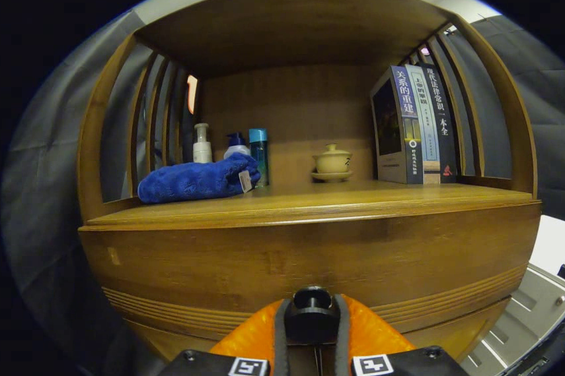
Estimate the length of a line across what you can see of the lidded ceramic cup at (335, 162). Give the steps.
Physical span ≈ 7.8 cm
Opposite edges: (315, 163), (350, 162)
Span in pixels = √((350 - 315)² + (163 - 162)²) = 35 px
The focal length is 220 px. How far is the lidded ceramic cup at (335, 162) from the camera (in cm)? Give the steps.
Depth = focal length · physical span / span in pixels = 220 · 7.8 / 35 = 49.0 cm
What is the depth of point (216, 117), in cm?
51.3
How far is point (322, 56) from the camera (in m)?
0.417
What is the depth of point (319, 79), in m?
0.486
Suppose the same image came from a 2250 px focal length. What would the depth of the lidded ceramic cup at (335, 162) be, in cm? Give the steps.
Depth = focal length · physical span / span in pixels = 2250 · 7.8 / 35 = 501.4 cm
